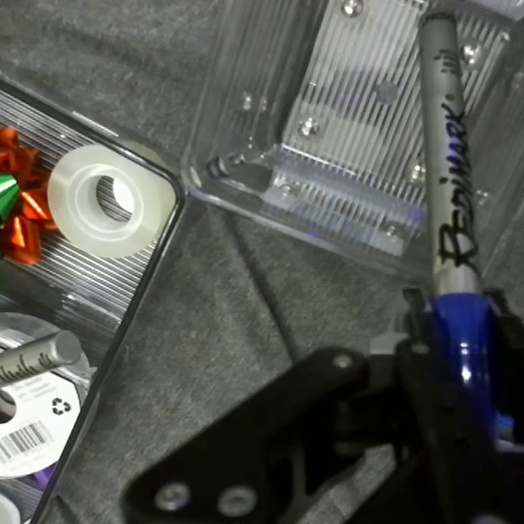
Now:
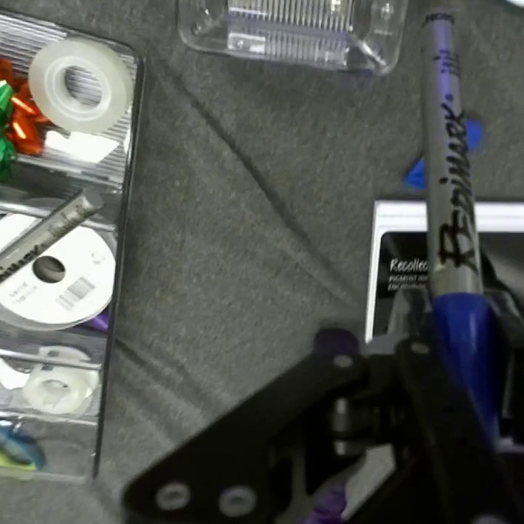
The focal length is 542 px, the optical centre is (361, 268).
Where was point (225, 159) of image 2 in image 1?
[259, 321]
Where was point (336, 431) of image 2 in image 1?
on the gripper
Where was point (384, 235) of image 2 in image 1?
hidden
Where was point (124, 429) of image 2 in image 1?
out of view
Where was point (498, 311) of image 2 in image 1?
on the gripper
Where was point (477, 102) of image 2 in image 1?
out of view
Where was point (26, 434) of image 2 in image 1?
out of view
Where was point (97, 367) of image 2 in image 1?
out of view
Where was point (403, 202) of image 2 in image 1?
hidden
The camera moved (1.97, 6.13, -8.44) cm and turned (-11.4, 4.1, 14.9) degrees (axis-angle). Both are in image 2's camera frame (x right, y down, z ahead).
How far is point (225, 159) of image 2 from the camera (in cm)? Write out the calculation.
Match in image 1: (259, 321)
Lens distortion: small
Without the rotation = (259, 321) rotated by (11.4, -4.1, -14.9) degrees = (222, 244)
Shift in y = 244 - 159 = 85 px
Pixels from centre = 244 - 268 = -24 px
Depth = (focal length · move down - pixels from centre · move ahead) / shift = (542 · 6.13 - (-24) · (-8.44)) / 85 = (3322.46 - 202.56) / 85 = 3119.9 / 85 = 36.7 cm
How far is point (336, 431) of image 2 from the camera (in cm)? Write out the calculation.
Match in image 1: it moves with the camera, so can't triangulate
Depth ≈ 11.8 cm
